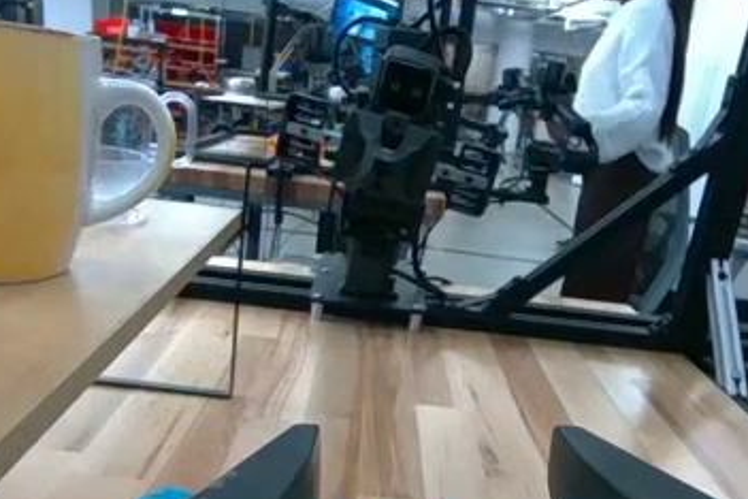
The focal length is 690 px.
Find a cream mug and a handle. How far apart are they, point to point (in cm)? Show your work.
Cream mug: pixel (26, 92), depth: about 26.0 cm
Handle: pixel (120, 92), depth: about 30.0 cm
Difference across the image: about 2.5 cm
Depth difference = 30.0 - 26.0 = 4.0 cm
Distance = sqrt(difference across the image^2 + depth difference^2) = sqrt(2.5^2 + 4.0^2) = 4.7 cm
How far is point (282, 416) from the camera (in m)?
0.535
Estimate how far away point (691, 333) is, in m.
0.769
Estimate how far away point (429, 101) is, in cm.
59.8
